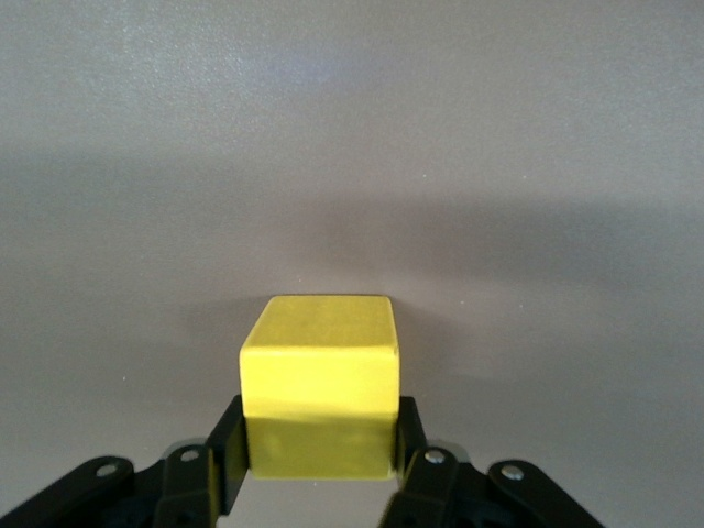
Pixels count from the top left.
which of the point at <426, 320> and the point at <270, 493> does the camera see from farther away The point at <270, 493>
How far away from the viewer does the point at <480, 502> sit? 10.4 cm
Is the gap between the camera and the point at <535, 200> smaller than 8 cm? No
